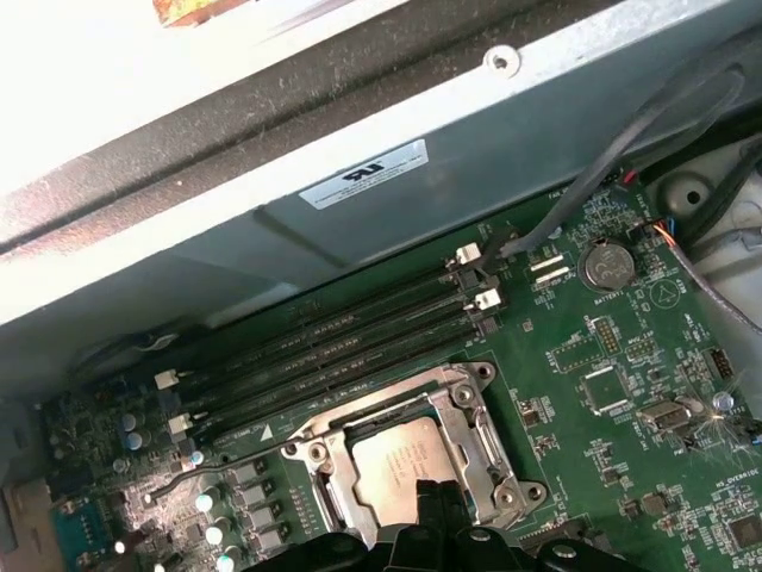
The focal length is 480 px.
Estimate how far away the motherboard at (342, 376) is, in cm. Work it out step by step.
Real size ≈ 28.6 cm
Endpoints: (110, 376), (741, 376)
Apparent size = 741 − 110 = 631 px
Depth = focal length × real size / apparent size = 480 × 28.6 / 631 = 21.8 cm
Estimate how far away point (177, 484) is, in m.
0.221
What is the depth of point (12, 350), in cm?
14.7
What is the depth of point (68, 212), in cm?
7.0
